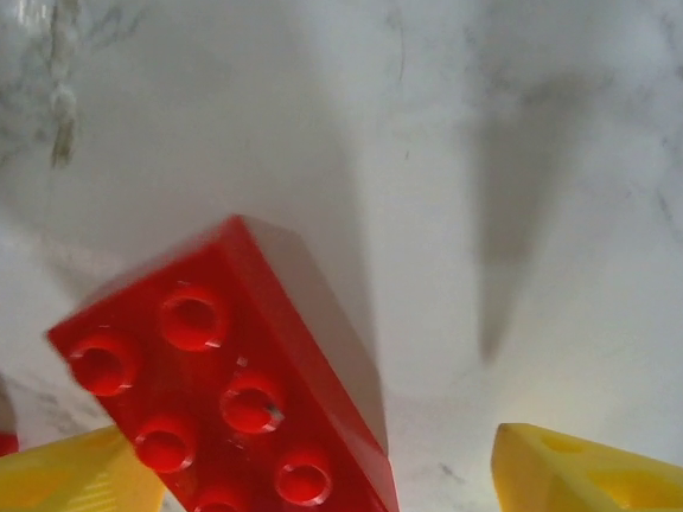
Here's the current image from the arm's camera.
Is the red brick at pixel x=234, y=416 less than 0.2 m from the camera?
Yes
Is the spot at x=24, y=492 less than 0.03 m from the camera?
No
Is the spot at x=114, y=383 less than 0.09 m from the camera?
Yes
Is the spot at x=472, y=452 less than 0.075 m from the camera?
No
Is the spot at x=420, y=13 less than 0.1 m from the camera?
Yes
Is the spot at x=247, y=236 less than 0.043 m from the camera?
No
